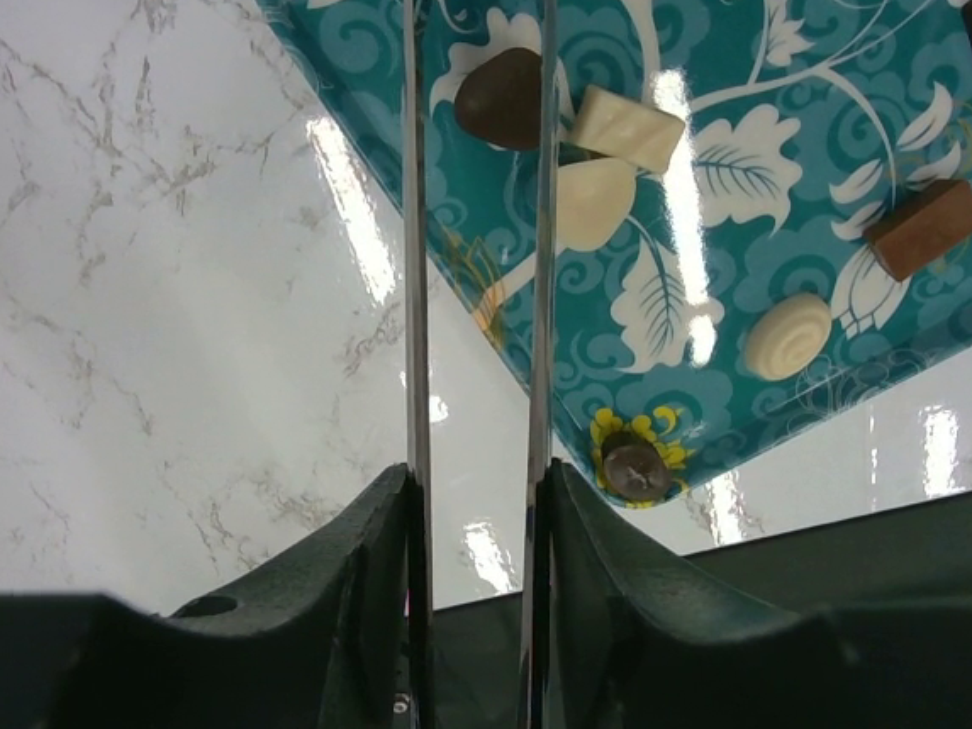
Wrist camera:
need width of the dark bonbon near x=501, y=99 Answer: 2.8 centimeters
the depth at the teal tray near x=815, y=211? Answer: 25.2 centimeters
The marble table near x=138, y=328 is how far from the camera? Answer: 27.4 centimeters
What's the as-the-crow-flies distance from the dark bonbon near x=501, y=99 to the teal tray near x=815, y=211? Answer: 12.9 centimeters
